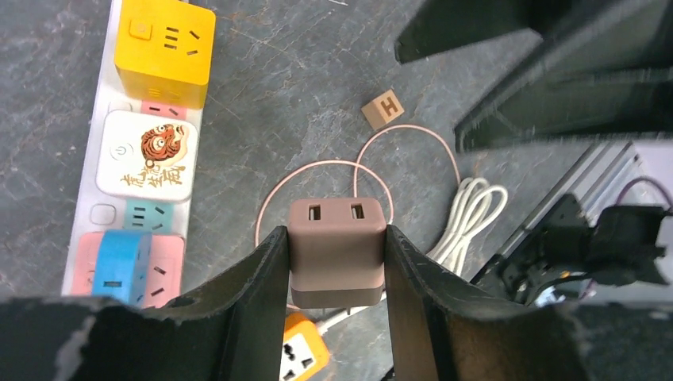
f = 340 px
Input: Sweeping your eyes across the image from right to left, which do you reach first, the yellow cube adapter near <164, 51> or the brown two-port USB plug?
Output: The brown two-port USB plug
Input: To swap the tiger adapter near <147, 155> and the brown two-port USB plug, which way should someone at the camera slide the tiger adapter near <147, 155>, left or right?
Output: Right
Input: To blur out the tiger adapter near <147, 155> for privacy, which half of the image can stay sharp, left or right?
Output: Right
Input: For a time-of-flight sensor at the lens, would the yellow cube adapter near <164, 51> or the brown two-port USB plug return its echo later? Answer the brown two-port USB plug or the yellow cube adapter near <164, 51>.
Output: The yellow cube adapter
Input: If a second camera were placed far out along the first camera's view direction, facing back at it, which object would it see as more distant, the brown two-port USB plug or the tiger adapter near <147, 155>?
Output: The brown two-port USB plug
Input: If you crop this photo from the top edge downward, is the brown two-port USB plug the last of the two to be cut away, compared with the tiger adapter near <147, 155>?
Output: Yes
